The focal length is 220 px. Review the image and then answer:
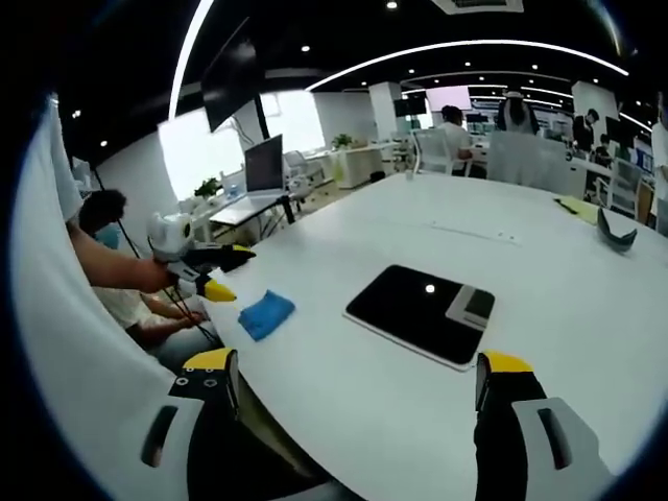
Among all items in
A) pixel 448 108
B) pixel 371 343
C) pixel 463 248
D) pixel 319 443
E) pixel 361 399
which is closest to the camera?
pixel 319 443

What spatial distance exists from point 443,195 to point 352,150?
3.390m

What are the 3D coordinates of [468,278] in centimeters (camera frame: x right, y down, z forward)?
(23.1, 4.4, 38.0)

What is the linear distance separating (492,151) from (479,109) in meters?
5.850

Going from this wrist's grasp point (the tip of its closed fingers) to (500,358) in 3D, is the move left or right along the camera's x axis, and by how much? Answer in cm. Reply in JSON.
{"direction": "right", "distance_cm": 6.7}

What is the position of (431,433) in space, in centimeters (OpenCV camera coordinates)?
(9.3, 20.1, 17.4)

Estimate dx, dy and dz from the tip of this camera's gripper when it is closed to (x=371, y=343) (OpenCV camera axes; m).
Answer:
(0.022, 0.077, 0.182)

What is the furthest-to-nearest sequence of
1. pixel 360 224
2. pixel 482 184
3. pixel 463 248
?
pixel 482 184
pixel 360 224
pixel 463 248

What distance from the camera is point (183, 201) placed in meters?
1.929

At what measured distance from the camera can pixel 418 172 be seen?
88.34 inches

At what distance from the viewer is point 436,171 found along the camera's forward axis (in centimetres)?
207.5

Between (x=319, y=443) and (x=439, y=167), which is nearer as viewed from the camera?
(x=319, y=443)

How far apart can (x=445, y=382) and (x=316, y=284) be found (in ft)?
1.058

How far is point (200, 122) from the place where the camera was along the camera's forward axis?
294.4cm

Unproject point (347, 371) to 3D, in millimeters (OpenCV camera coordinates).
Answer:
(-2, 162, 277)

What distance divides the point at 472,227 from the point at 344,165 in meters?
3.732

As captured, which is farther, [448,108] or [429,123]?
[429,123]

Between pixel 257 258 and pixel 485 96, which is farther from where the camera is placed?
pixel 485 96

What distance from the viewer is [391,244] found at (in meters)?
0.545

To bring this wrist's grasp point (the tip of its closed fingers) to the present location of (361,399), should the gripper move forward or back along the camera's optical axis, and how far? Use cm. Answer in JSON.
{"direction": "forward", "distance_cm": 10.8}

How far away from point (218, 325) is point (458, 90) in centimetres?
320.5

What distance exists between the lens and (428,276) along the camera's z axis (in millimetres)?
405

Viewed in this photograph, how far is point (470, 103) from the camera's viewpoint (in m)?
1.955

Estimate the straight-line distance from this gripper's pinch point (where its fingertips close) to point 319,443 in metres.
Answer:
0.183

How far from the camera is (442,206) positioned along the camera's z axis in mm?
701

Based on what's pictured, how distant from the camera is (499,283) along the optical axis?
34.4cm

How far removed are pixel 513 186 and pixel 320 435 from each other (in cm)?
113.2
